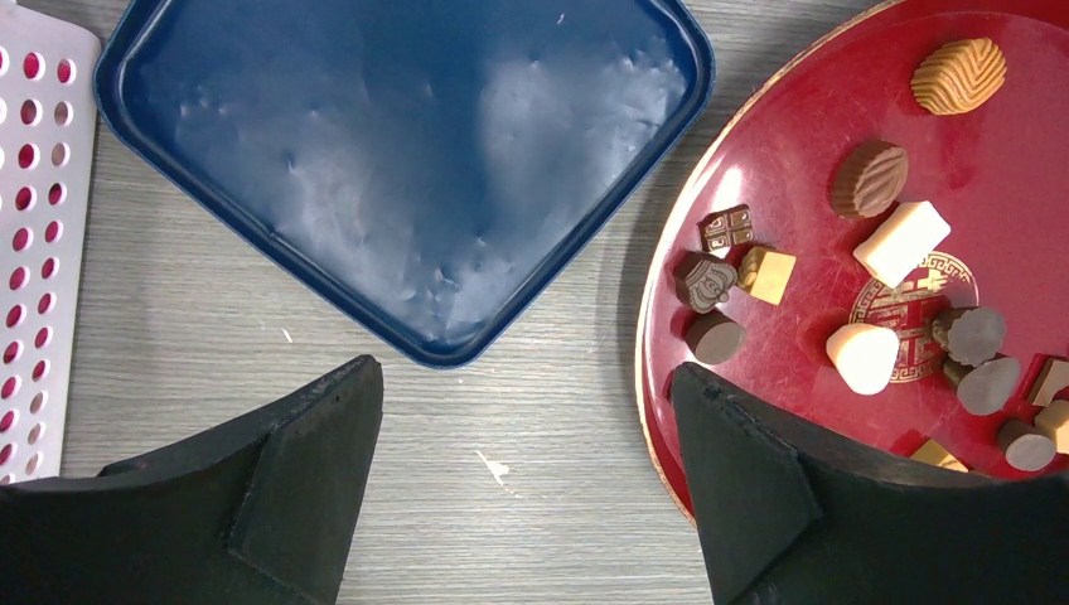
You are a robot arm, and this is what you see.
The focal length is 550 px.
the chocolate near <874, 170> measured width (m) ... 0.027
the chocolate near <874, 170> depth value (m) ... 0.236
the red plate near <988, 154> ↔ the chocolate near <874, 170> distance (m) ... 0.069
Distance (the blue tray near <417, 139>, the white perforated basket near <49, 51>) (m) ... 0.125
